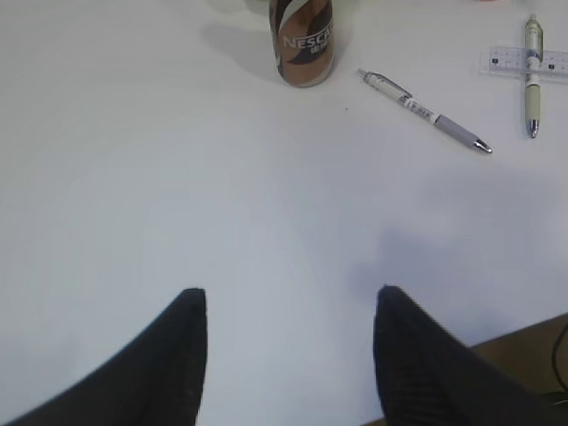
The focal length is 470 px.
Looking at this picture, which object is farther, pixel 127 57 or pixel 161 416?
pixel 127 57

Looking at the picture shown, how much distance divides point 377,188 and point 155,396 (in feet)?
1.142

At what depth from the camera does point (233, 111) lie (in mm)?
459

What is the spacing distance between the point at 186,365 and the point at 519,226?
35.1 cm

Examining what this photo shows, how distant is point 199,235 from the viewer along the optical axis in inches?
16.04

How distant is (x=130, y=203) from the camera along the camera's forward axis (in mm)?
428

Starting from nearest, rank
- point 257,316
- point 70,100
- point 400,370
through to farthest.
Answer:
point 400,370
point 257,316
point 70,100

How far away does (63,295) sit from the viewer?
1.306 ft

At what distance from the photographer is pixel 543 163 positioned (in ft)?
1.316

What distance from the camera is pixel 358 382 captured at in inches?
13.59

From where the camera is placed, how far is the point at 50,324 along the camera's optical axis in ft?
1.274

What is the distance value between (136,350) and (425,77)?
1.408 ft

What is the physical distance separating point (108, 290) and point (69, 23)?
0.332 m

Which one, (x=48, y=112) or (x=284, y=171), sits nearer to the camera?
(x=284, y=171)

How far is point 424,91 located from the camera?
1.459 ft

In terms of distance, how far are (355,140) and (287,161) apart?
6.5cm

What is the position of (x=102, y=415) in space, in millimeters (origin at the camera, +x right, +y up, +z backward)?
(-26, -29, -68)

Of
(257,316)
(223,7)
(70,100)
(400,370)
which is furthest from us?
(223,7)

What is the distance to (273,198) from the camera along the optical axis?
41.4 cm

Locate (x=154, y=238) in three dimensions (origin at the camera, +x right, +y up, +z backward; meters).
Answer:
(-0.113, -0.022, -0.411)

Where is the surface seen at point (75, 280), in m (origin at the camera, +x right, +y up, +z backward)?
(-0.177, -0.058, -0.402)

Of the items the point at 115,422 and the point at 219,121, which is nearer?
the point at 115,422

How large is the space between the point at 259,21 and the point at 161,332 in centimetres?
47.4
